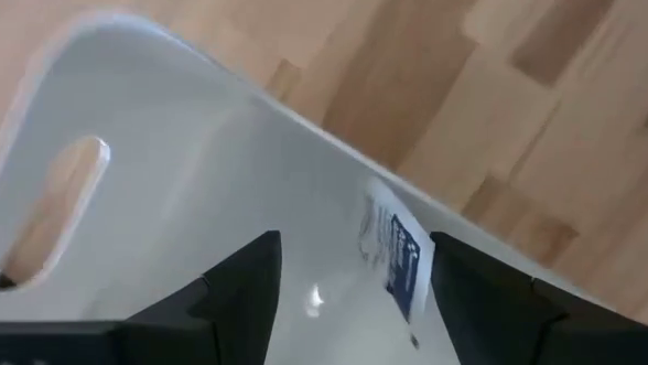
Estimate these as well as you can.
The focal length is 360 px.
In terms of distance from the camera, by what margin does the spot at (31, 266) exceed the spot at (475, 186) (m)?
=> ~0.035 m
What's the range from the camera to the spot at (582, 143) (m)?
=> ~0.141 m
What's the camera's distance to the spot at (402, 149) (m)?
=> ~0.152 m
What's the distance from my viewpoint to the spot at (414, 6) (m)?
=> ~0.147 m
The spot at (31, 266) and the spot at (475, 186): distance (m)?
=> ~0.222 m
